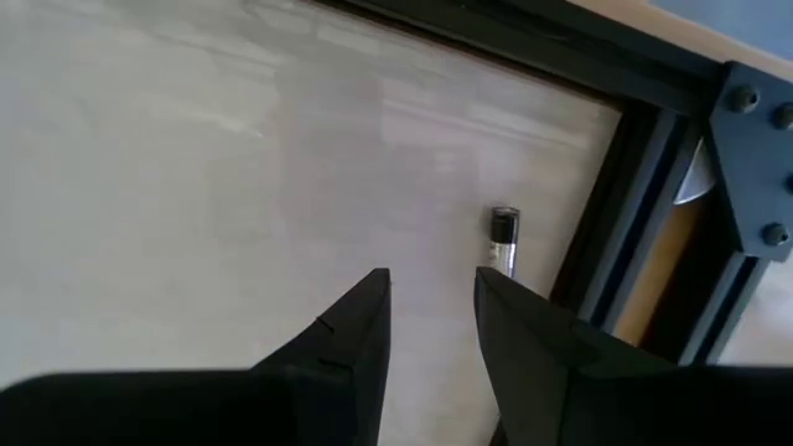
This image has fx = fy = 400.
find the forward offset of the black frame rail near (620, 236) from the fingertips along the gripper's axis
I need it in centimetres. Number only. 4.5
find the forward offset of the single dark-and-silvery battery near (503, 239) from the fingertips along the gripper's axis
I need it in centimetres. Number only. 4.8
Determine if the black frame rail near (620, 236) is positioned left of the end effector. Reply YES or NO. NO
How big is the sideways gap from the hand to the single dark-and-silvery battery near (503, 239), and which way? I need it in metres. 0.032 right
